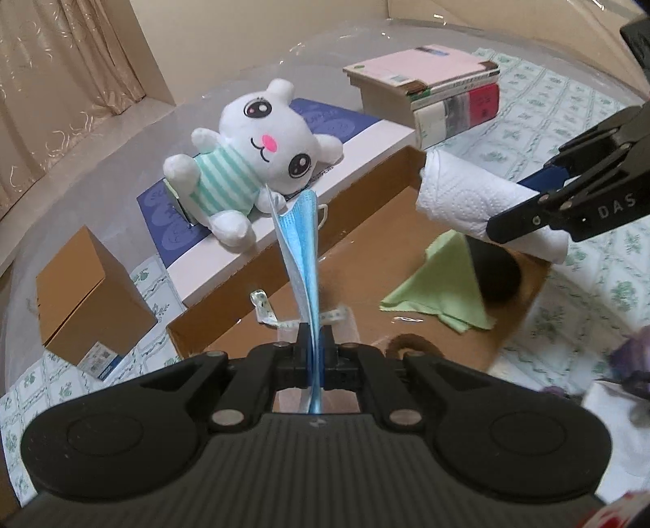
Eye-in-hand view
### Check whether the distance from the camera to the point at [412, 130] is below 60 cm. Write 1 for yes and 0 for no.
1

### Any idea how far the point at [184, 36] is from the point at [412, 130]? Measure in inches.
Best guess: 36.7 in.

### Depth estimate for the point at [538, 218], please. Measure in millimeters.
Approximately 134 mm.

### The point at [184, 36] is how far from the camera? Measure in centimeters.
It's about 77.2 cm away.

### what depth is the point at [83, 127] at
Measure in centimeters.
It's 119.5 cm away.

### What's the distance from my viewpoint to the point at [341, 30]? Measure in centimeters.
Roughly 105.4 cm from the viewpoint.

